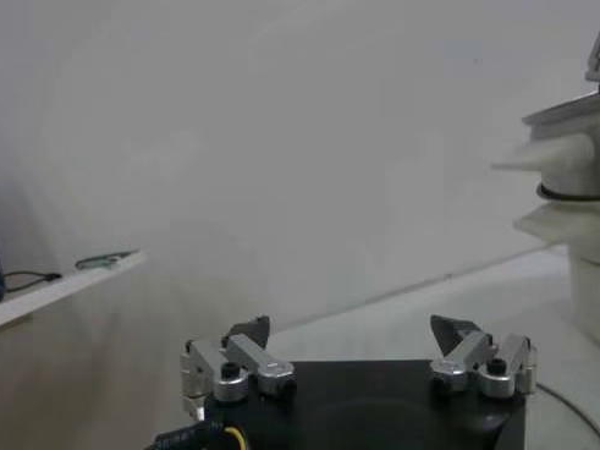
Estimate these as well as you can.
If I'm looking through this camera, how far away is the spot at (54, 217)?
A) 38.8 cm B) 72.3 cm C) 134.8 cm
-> B
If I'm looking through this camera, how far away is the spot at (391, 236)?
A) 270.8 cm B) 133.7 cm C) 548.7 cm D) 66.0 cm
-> D
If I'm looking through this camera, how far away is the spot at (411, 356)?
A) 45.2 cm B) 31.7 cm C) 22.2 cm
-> A
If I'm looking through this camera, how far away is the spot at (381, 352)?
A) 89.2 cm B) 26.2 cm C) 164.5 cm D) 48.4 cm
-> D
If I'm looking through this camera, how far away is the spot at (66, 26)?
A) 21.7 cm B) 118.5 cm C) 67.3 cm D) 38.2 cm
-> C
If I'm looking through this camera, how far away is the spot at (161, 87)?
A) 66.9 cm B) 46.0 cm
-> A
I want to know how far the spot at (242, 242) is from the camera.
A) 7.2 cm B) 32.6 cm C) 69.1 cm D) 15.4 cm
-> C
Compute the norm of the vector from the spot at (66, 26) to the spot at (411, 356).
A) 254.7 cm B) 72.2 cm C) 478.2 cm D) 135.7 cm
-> B
